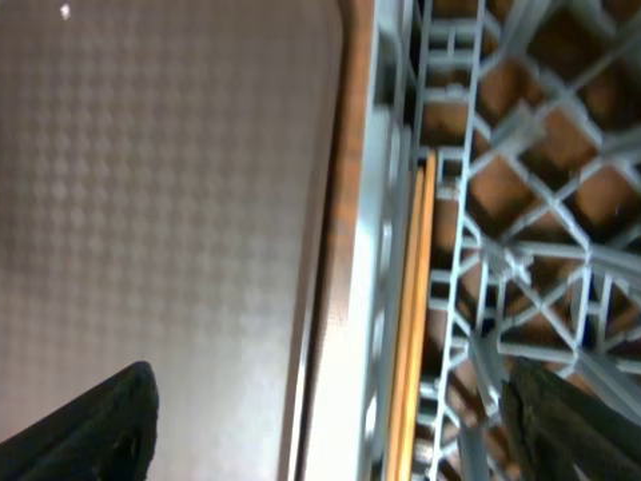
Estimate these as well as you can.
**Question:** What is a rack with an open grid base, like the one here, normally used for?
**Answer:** It is normally used to hold items while letting water drain or air pass through.

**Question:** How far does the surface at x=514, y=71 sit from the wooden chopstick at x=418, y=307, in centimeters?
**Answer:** 13 centimetres.

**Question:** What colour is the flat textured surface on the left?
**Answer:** greyish brown

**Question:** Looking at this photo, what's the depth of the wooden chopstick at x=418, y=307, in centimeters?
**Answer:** 24 centimetres.

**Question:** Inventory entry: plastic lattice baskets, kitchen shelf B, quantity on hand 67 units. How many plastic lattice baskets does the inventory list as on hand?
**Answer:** 67 units

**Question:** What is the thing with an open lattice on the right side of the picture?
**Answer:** a plastic basket or rack

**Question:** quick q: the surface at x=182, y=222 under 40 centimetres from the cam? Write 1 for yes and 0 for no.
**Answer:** 1

